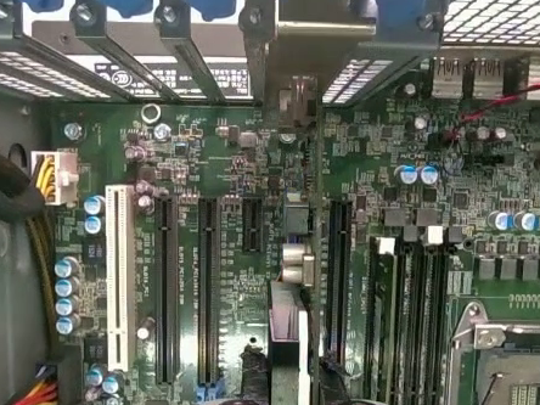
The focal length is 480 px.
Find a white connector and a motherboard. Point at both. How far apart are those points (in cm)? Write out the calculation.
White connector: pixel (118, 219), depth: about 21.4 cm
Motherboard: pixel (456, 262), depth: about 22.9 cm
Gap across the image: about 15.9 cm
Depth gap = 22.9 - 21.4 = 1.5 cm
Distance = sqrt(gap across the image^2 + depth gap^2) = sqrt(15.9^2 + 1.5^2) = 16.0 cm
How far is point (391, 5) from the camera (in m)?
0.11
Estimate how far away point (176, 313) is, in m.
0.23
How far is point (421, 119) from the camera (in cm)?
21.0
